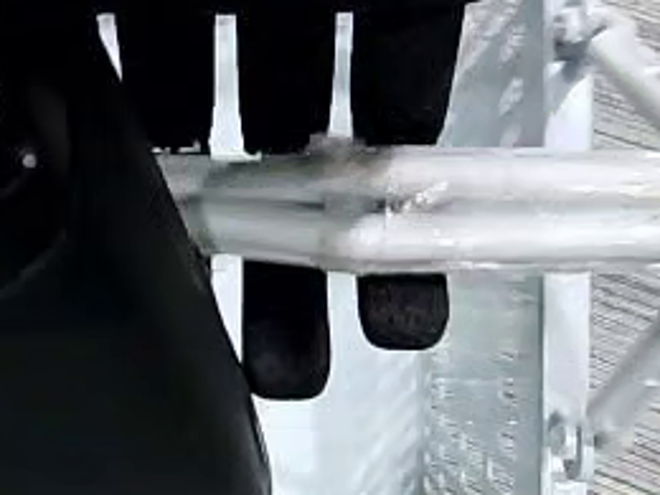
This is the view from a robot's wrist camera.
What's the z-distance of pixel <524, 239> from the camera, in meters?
0.106
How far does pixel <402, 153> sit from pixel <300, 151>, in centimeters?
1.4
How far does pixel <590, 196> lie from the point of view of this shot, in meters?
0.118
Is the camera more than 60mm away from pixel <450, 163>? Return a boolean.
True
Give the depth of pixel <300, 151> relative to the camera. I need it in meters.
0.108
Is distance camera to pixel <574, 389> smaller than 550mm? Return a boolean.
True
